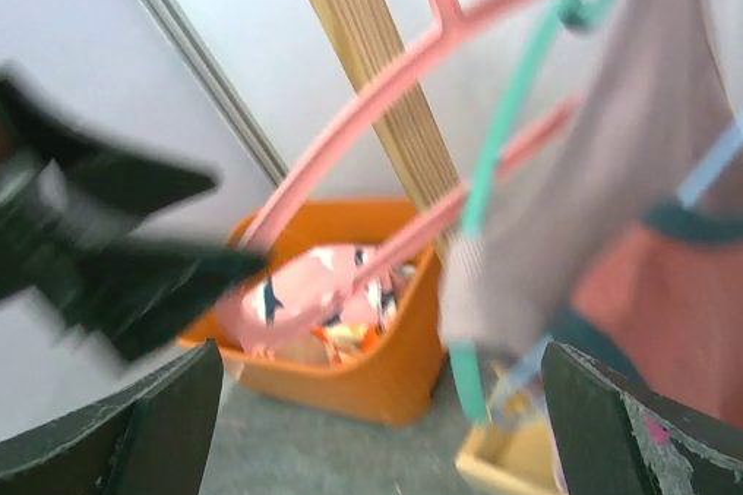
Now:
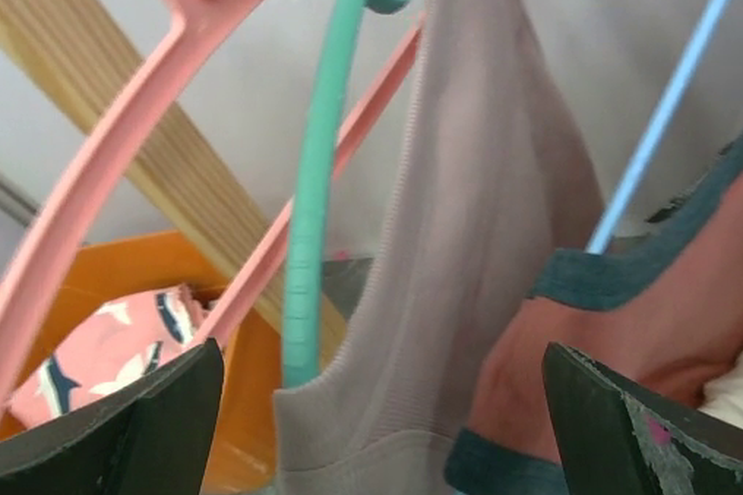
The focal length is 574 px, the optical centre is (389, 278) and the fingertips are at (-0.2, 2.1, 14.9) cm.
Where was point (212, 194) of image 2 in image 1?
[427, 153]
